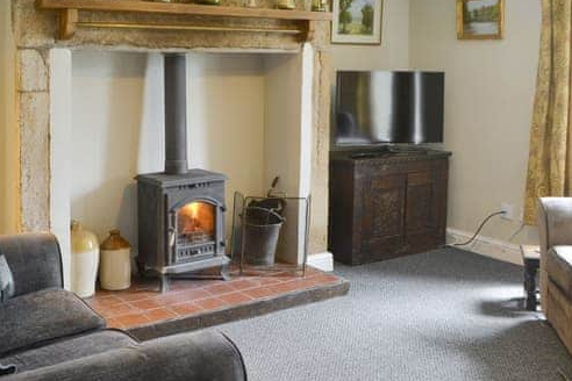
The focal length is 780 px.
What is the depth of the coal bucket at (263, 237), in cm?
493.4
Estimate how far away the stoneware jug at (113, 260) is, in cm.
446.9
